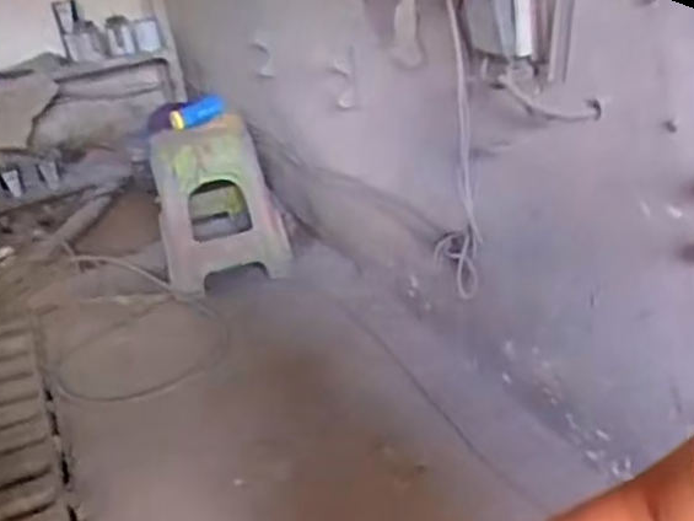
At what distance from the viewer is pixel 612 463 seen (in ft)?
5.213

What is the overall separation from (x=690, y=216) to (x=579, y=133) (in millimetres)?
217

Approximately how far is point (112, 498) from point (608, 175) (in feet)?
4.186

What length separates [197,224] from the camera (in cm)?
292.8

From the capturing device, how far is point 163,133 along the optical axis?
2446 mm

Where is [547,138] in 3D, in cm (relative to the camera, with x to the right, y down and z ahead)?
(33.0, -20.2, 132.5)

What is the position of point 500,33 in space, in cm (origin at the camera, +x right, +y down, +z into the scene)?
(25.6, -37.8, 134.0)

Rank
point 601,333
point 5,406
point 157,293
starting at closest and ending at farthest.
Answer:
point 601,333 → point 5,406 → point 157,293

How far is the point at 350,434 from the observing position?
1.862 meters

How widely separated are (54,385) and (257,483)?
0.863 metres

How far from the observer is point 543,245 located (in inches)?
57.49

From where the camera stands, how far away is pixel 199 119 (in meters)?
2.505

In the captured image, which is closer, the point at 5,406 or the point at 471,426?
the point at 471,426

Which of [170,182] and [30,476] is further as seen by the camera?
[170,182]

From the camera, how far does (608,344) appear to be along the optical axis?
4.883ft

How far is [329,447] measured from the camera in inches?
71.73

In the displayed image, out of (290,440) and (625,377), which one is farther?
(290,440)

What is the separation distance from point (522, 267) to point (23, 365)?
69.74 inches

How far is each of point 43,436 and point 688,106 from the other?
6.045 feet

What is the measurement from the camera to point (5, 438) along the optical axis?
221.9 centimetres

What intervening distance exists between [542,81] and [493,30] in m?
0.121

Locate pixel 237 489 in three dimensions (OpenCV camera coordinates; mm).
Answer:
(-231, 484, 1697)

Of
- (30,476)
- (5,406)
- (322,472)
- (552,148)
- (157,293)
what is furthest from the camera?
(157,293)
